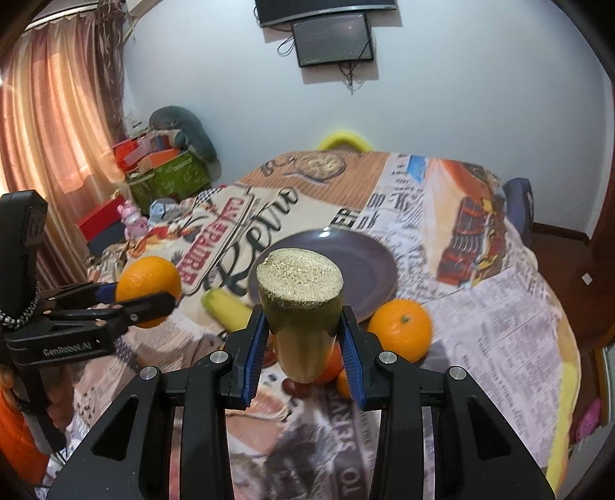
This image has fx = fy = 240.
Are the camera and the spot at pixel (306, 67) separated by more than 200 cm? Write 1 for yes and 0 for no. Answer: 0
Between the spot at pixel (140, 216) and the spot at pixel (470, 169), which is at greater depth? Answer: spot at pixel (140, 216)
Would you say the spot at pixel (246, 257) or the spot at pixel (311, 418) is farther from the camera? Answer: spot at pixel (246, 257)
Does the camera see the spot at pixel (319, 205) from a shorter distance than the spot at pixel (359, 362)? Write 1 for yes and 0 for no. Answer: 0
